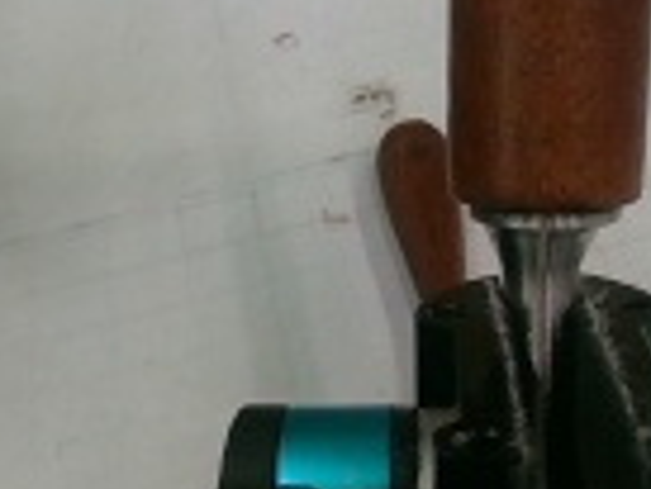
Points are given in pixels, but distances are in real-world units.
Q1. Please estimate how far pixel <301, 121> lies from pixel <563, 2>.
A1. about 11.2in

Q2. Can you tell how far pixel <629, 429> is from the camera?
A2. about 2.9in

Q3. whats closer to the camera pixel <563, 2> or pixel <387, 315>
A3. pixel <563, 2>

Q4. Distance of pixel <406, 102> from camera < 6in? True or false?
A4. false

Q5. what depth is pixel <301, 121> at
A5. about 14.1in

